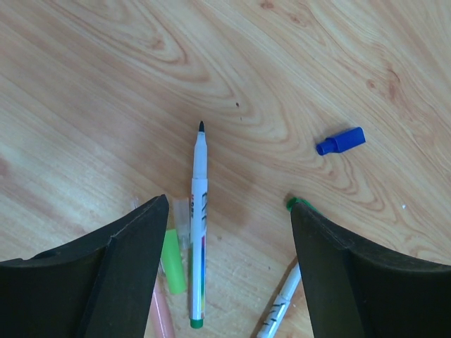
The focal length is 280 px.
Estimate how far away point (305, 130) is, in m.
0.20
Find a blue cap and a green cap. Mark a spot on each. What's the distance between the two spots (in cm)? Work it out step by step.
Blue cap: pixel (349, 139), depth ≈ 19.1 cm
Green cap: pixel (171, 258), depth ≈ 17.0 cm
Difference across the image ≈ 14.2 cm
Depth difference = 19.1 - 17.0 = 2.1 cm
Straight-line distance = √(difference across the image² + depth difference²) = √(14.2² + 2.1²) = 14.4 cm
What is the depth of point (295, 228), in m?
0.14
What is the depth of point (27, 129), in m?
0.16
